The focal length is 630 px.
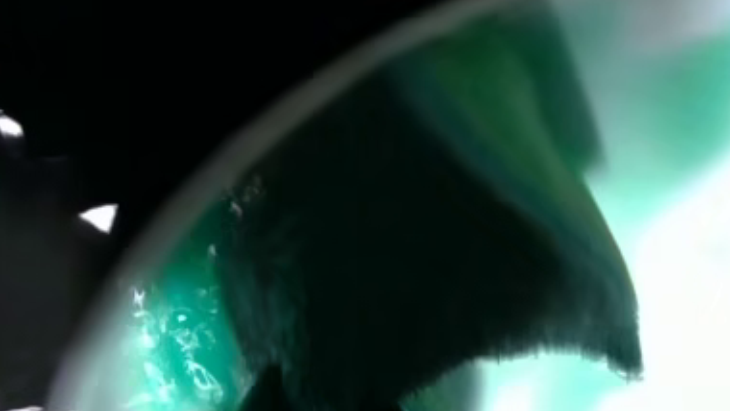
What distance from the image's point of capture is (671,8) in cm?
10.2

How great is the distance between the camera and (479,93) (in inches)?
3.98

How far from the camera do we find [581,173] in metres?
0.115

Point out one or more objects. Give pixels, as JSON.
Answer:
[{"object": "dark-green sponge", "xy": [446, 256]}]

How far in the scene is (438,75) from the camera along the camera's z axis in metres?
0.099

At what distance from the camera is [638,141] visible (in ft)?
0.376

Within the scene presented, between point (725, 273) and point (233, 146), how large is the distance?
4.31 inches

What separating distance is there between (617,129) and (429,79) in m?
0.037

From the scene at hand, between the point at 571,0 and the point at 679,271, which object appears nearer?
the point at 571,0

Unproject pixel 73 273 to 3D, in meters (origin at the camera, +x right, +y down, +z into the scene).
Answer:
(-0.048, 0.011, 0.099)

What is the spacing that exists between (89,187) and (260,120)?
0.028 metres

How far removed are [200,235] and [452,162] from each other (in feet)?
0.139

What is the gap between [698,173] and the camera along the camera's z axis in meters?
0.122

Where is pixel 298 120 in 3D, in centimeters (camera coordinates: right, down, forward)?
(-1.0, -1.3, 9.5)

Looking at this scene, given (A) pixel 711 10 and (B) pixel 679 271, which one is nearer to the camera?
(A) pixel 711 10

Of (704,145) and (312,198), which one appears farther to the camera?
(704,145)

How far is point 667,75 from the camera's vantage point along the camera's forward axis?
0.356ft

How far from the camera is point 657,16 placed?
0.334 feet
